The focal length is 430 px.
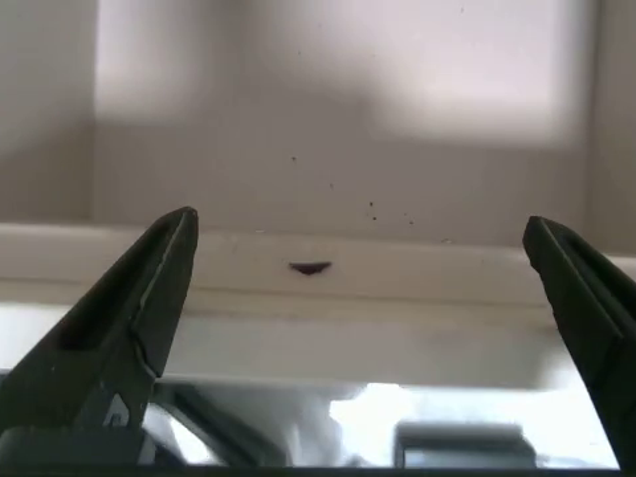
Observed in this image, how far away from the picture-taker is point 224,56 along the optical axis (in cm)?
29.3

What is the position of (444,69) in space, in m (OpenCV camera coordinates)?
(0.085, -0.114, 0.290)

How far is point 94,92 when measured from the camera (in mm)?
291

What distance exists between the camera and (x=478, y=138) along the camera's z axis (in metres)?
0.292

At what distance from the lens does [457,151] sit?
29.2cm

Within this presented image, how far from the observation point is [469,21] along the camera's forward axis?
0.287m

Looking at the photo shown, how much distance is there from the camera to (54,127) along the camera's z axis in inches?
9.93

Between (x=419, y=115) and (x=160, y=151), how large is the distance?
0.175 m

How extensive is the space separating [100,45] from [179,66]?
5.3 cm

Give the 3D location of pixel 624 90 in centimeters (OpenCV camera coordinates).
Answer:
(18.6, -9.0, 25.6)

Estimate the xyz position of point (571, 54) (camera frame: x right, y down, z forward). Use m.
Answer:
(0.172, -0.124, 0.287)

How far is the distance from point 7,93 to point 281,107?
0.492 feet

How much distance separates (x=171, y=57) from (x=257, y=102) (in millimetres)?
64

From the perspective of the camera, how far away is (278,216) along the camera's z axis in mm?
292

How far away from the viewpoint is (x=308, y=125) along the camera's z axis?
0.296 meters

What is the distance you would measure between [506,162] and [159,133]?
0.235 m

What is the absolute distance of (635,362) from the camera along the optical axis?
0.083m

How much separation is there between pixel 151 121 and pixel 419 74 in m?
0.182
